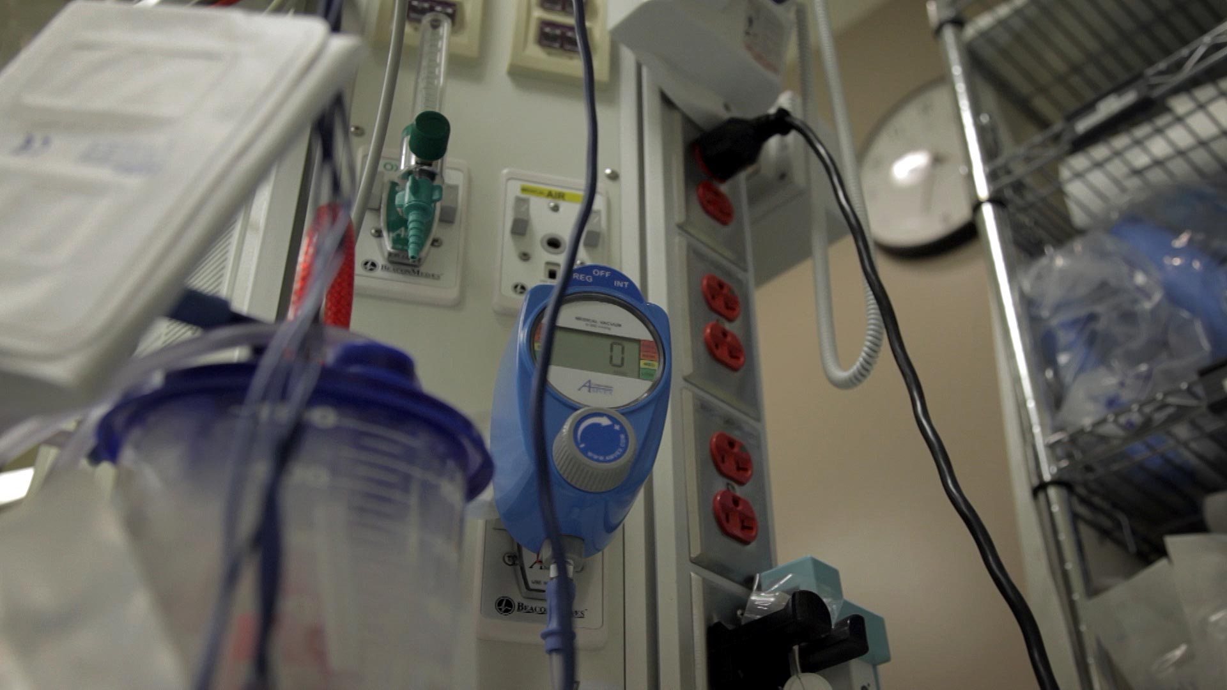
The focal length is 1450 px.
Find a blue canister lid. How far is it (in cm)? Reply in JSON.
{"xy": [337, 382], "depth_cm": 52.1}
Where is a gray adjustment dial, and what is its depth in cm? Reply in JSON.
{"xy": [594, 450], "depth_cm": 69.3}
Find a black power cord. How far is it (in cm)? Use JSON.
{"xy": [925, 418], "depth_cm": 80.2}
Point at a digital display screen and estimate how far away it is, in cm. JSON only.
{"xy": [595, 352], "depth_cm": 75.9}
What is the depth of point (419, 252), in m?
0.873
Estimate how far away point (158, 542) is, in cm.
50.5
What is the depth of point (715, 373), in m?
0.925
